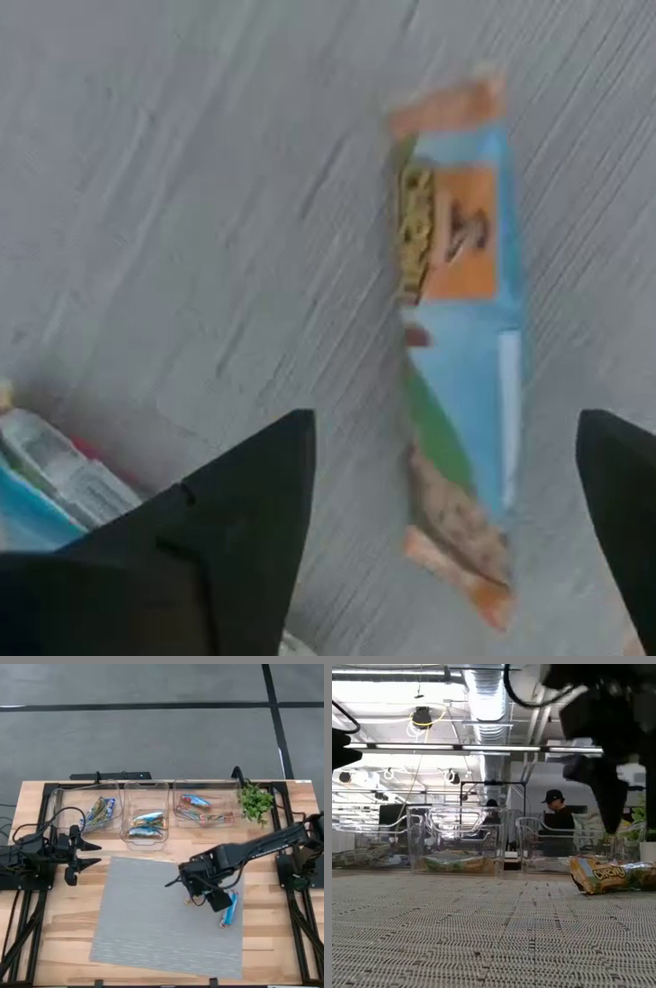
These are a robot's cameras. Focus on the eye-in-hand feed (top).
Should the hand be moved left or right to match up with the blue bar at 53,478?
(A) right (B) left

B

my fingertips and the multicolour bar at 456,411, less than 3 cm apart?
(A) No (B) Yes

A

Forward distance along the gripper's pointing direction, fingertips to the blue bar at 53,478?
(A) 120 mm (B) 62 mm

B

